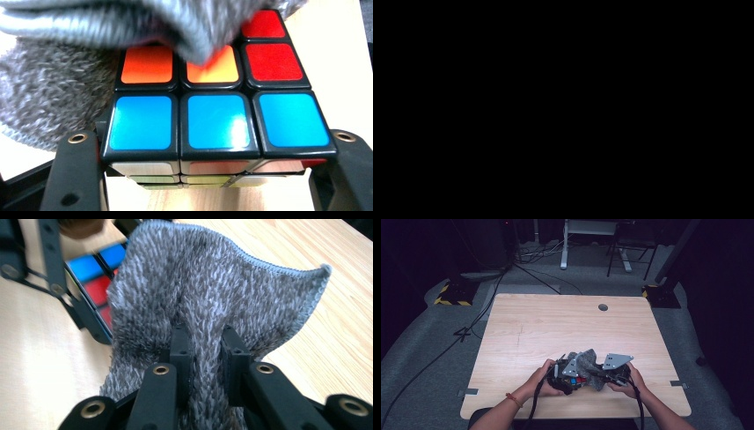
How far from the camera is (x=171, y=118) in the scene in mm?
63

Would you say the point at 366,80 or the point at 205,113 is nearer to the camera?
the point at 205,113

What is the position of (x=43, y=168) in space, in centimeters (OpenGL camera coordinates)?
(-5.3, -2.3, -7.0)

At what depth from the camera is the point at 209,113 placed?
0.209ft

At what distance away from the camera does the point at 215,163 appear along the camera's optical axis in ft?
0.197

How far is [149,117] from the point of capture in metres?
0.064

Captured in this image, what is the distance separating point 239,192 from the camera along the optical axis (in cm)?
12.0

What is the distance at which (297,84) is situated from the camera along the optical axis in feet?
0.223

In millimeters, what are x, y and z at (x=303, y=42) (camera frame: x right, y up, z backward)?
(99, 53, -161)

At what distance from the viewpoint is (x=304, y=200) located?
0.378 ft

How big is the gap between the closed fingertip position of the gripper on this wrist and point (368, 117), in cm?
11.9

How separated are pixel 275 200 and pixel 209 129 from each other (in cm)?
8.9

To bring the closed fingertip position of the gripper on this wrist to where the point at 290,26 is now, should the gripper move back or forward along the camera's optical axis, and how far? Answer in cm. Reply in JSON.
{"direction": "forward", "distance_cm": 5.7}

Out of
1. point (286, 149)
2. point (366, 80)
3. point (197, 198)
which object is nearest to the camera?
point (286, 149)

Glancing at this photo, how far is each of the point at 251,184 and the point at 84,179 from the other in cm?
7.2

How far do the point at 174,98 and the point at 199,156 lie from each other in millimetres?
22

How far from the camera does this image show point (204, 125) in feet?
0.202

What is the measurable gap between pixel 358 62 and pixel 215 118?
157 mm

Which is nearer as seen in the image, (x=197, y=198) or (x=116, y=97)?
(x=116, y=97)

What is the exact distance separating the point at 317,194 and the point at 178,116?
0.057m

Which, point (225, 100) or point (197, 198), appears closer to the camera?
point (225, 100)

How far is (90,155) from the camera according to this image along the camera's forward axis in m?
0.064

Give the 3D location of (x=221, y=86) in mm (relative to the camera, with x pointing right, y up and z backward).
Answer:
(12, 7, -69)

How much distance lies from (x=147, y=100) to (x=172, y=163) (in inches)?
0.91

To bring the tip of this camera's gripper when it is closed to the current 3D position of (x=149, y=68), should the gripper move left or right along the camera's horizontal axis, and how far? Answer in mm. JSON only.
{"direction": "left", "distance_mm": 24}

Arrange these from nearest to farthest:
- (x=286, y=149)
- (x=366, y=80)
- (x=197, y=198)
1. (x=286, y=149)
2. (x=197, y=198)
3. (x=366, y=80)

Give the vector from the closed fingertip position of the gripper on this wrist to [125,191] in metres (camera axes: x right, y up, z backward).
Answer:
(-0.051, -0.055, -0.016)
